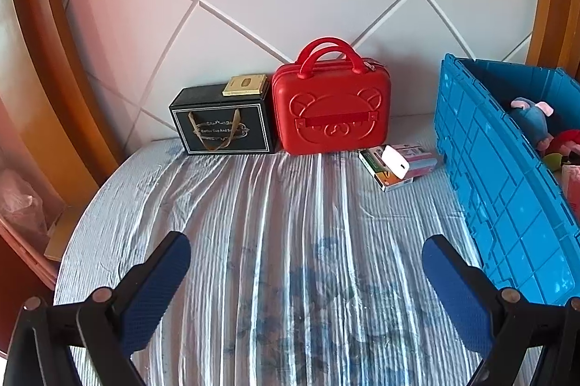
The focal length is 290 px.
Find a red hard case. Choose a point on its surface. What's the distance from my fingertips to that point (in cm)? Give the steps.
Where the fingertips would meet: at (303, 229), depth ≈ 13.1 cm
Red hard case: at (328, 104), depth ≈ 67.2 cm
Forward = object depth − fingertip depth = 67.2 − 13.1 = 54.1 cm
Right of the fingertips ≈ 5.8 cm
Down from the fingertips ≈ -15.2 cm
Distance = √(forward² + right² + down²) = √(54.1² + 5.8² + (-15.2)²) = 56.5 cm
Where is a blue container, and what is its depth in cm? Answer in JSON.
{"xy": [534, 248], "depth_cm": 27.3}
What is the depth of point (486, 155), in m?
0.417
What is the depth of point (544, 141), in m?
0.390
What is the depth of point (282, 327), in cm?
44.7
